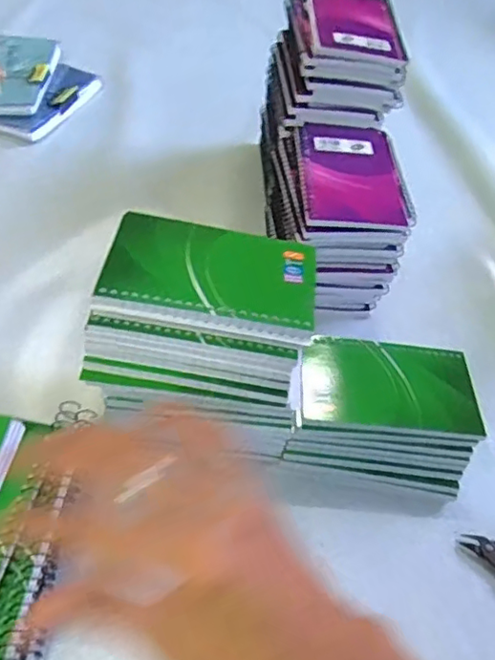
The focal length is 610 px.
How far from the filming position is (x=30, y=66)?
725mm

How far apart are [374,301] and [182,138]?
0.321 m

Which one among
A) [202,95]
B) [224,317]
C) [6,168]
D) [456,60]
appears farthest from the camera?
[456,60]

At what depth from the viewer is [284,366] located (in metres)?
0.374

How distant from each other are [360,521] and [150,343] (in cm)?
19.9

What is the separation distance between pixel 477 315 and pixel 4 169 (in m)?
0.505

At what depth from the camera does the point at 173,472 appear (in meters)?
0.236

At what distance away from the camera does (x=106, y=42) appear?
0.821 m

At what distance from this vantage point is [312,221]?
478 millimetres

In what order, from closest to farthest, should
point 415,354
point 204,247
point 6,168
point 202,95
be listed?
point 204,247
point 415,354
point 6,168
point 202,95

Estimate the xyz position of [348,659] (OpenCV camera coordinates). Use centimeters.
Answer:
(3.9, 12.9, 23.5)

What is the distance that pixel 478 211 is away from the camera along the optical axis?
0.680m

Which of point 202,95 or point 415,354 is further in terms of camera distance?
point 202,95

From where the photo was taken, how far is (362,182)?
509 mm

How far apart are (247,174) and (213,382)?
1.143 feet

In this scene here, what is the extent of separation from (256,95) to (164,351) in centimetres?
49.0

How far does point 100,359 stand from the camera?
375mm

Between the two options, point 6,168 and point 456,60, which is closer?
point 6,168

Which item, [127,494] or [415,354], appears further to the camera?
[415,354]

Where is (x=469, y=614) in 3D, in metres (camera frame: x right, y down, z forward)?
(0.146, 0.188, 0.400)

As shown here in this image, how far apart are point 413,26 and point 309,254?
2.531 ft

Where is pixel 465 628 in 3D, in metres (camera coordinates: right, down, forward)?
(0.142, 0.194, 0.394)

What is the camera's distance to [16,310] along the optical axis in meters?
0.529
